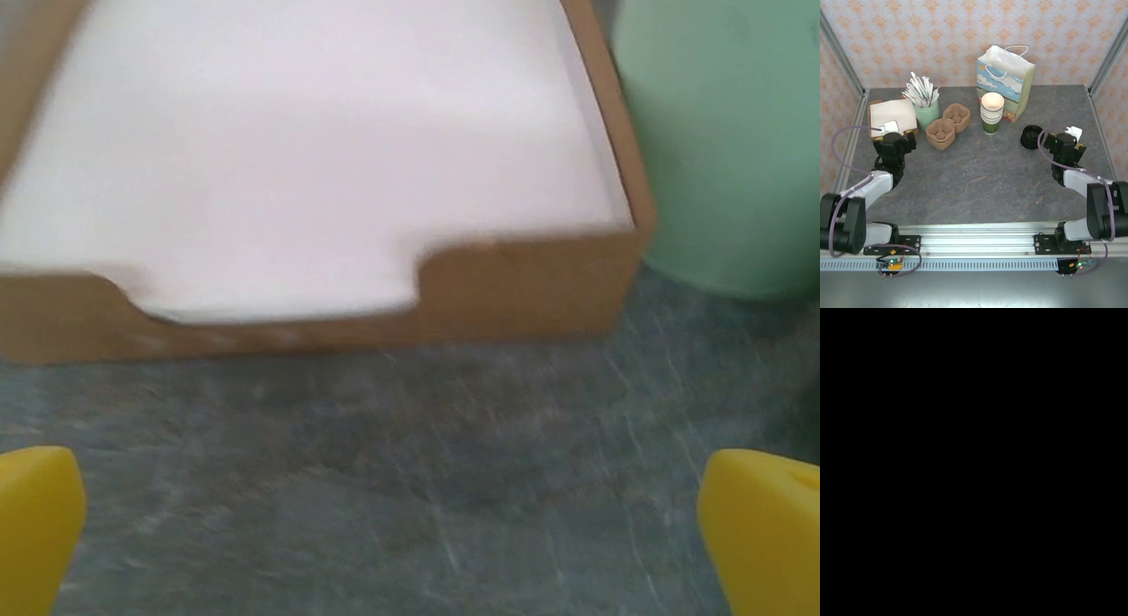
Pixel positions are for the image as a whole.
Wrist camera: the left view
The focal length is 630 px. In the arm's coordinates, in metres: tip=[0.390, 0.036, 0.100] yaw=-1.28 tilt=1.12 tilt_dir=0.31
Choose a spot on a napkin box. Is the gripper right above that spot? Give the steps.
Napkin box: pixel (296, 134)
Going straight down, the gripper lands at: (404, 589)
Offset right in the picture: about -0.034 m
Offset up in the picture: about 0.134 m
Picture right, in the arm's axes = (cos(yaw), sin(yaw)) = (cos(-1.28), sin(-1.28)) = (0.287, -0.958)
Picture up, in the arm's axes = (-sin(yaw), cos(yaw)) = (0.958, 0.287)
Move = offset right * picture right + offset up * picture up = -0.034 * (0.287, -0.958) + 0.134 * (0.958, 0.287) = (0.119, 0.071) m
Target = tip + move = (0.390, 0.036) + (0.119, 0.071) = (0.509, 0.107) m
Distance to move = sqrt(0.119^2 + 0.071^2) = 0.139 m
Lined up (within 0.02 m)? 0.139 >= 0.02, so no
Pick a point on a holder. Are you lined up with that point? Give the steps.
Holder: pixel (771, 72)
Going straight down, the gripper lands at: (404, 589)
Offset right in the picture: about 0.093 m
Offset up in the picture: about 0.097 m
Picture right, in the arm's axes = (cos(yaw), sin(yaw)) = (cos(-1.28), sin(-1.28)) = (0.287, -0.958)
Picture up, in the arm's axes = (-sin(yaw), cos(yaw)) = (0.958, 0.287)
Move = offset right * picture right + offset up * picture up = 0.093 * (0.287, -0.958) + 0.097 * (0.958, 0.287) = (0.120, -0.061) m
Target = tip + move = (0.390, 0.036) + (0.120, -0.061) = (0.510, -0.025) m
Distance to move = sqrt(0.120^2 + (-0.061)^2) = 0.135 m
Lined up (within 0.02 m)? 0.135 >= 0.02, so no
